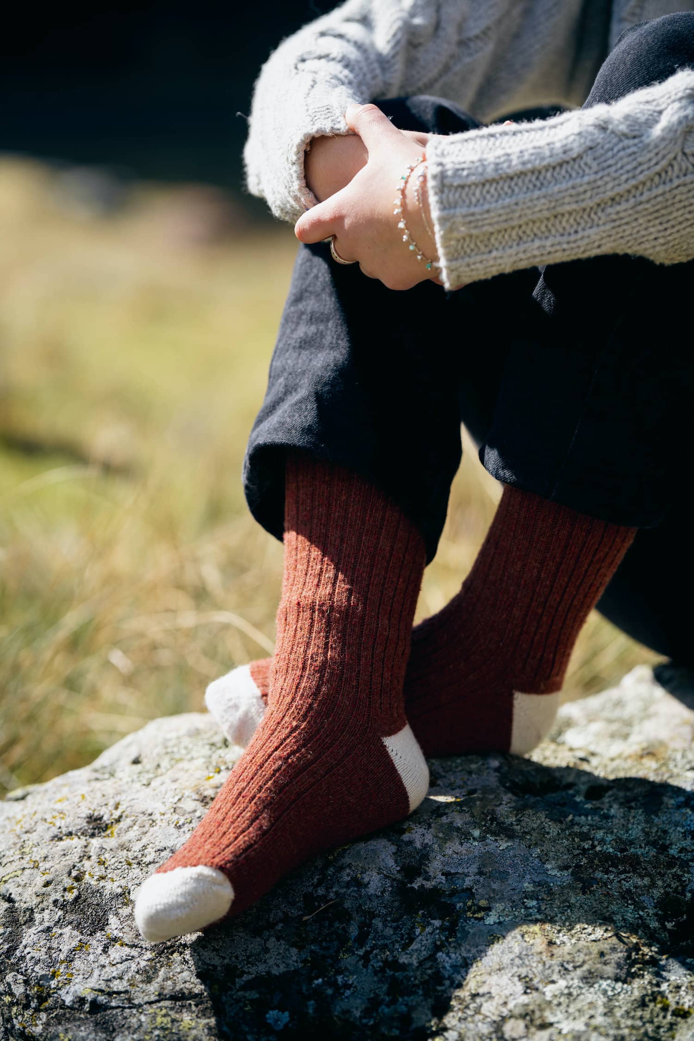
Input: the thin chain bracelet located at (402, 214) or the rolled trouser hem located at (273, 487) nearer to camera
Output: The thin chain bracelet.
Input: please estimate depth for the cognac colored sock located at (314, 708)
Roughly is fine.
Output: ~31 inches.
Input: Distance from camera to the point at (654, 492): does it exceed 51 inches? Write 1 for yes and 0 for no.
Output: 0
